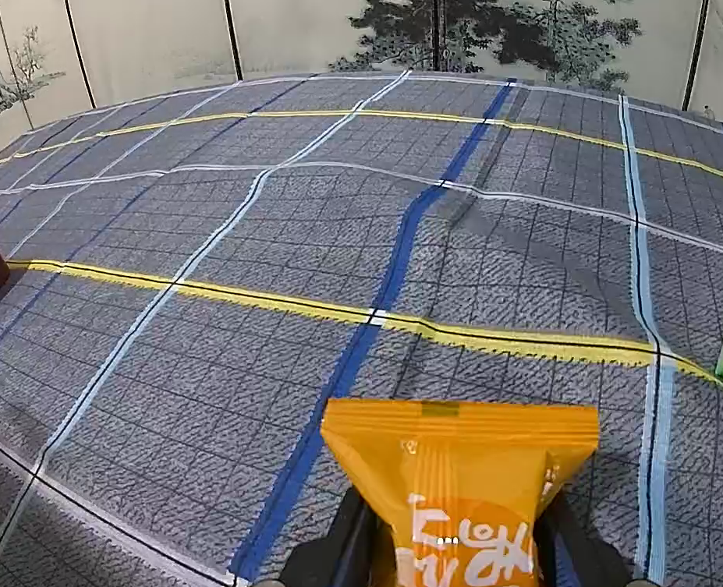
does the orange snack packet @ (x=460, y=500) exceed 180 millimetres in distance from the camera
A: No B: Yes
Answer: A
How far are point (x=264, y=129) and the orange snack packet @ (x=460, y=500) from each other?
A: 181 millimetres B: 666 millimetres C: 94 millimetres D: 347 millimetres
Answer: D
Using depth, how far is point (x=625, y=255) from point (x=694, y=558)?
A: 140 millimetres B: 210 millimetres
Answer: A
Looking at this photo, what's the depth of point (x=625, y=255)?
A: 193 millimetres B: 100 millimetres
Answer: A
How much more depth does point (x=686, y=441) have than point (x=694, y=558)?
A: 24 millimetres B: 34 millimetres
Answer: A
